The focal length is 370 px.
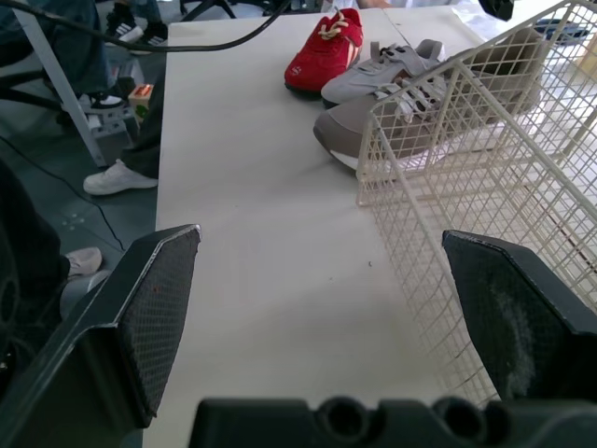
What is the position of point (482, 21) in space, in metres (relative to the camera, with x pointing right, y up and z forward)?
(0.323, 0.350, 0.633)

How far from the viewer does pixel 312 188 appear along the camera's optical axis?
1.273 feet

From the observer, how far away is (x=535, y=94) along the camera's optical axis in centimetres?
30.1

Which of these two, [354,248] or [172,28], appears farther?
[172,28]

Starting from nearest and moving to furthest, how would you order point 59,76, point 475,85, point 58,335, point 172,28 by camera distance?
point 58,335 < point 475,85 < point 172,28 < point 59,76

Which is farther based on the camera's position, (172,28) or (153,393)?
(172,28)

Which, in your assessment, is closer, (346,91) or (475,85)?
(475,85)

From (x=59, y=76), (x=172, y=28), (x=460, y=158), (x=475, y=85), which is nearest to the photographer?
(x=475, y=85)

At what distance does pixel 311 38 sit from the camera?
0.507m

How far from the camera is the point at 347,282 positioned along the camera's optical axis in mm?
317

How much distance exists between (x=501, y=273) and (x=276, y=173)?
340 mm

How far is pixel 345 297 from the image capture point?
0.309m

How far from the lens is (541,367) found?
0.064 m

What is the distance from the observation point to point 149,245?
0.076 metres

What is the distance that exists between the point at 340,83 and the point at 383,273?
0.249 meters

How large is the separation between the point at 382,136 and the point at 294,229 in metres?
0.124

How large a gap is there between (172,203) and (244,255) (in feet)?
0.338

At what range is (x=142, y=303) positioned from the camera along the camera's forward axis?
0.066 meters

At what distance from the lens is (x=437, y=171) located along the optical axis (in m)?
0.387

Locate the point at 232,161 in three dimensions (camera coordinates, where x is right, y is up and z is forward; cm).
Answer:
(-7.4, 6.7, 41.3)

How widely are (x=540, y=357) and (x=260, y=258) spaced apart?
280mm

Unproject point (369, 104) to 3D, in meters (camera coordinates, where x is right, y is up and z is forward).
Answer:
(0.076, 0.124, 0.386)

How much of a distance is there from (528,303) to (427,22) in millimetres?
696
